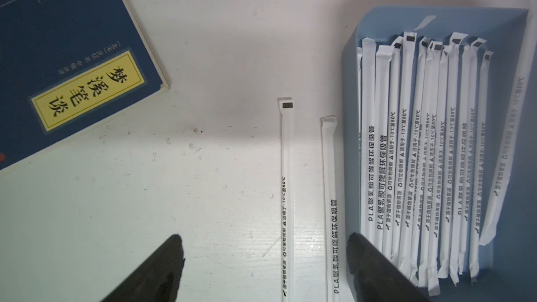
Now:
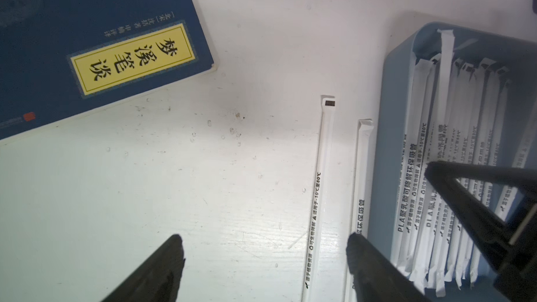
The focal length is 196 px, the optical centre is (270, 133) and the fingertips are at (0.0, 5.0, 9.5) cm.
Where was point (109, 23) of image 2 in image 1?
[61, 62]
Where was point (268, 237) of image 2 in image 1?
[240, 247]
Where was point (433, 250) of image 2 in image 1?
[421, 245]
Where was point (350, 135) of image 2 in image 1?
[314, 135]
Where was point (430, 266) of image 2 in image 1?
[419, 263]
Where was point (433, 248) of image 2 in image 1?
[420, 243]
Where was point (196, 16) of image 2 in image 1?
[141, 41]
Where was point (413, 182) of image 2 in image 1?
[387, 175]
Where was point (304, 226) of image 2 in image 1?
[276, 232]
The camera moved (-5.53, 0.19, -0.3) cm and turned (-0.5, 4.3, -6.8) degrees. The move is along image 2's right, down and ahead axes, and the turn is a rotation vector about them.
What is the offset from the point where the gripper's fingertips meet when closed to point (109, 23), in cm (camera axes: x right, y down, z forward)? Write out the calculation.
In image 1: (61, 62)
Lens distortion: small
Without the rotation = (61, 62) rotated by (0.5, -4.3, 6.8) degrees = (37, 26)
Parallax in x = 37 - 109 = -72 px
Pixels from centre = 37 - 270 = -233 px
Depth = (focal length * move right - pixels from centre * move ahead) / parallax = (196 * (-5.53) - (-233) * (-0.3)) / (-72) = (-1083.88 - 69.9) / (-72) = -1153.78 / (-72) = 16.0 cm
Right of the camera ~ -13.2 cm
Down from the camera ~ -8.4 cm
Offset = (right, down, depth) - fingertips = (-13.2, -8.4, 16.0) - (0.0, 5.0, 9.5) = (-13.2, -13.4, 6.5) cm
Is that point where the fingertips would close? no
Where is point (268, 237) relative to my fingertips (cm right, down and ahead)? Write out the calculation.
In image 1: (240, 247)
Lens distortion: small
Without the rotation = (240, 247) rotated by (0.5, -4.3, 6.8) degrees = (212, 241)
Parallax in x = 212 - 268 = -56 px
Pixels from centre = 212 - 270 = -58 px
Depth = (focal length * move right - pixels from centre * move ahead) / parallax = (196 * (-5.53) - (-58) * (-0.3)) / (-56) = (-1083.88 - 17.4) / (-56) = -1101.28 / (-56) = 19.7 cm
Right of the camera ~ -0.2 cm
Down from the camera ~ 9.7 cm
Offset = (right, down, depth) - fingertips = (-0.2, 9.7, 19.7) - (0.0, 5.0, 9.5) = (-0.2, 4.7, 10.2) cm
Is that point where the fingertips would close? no
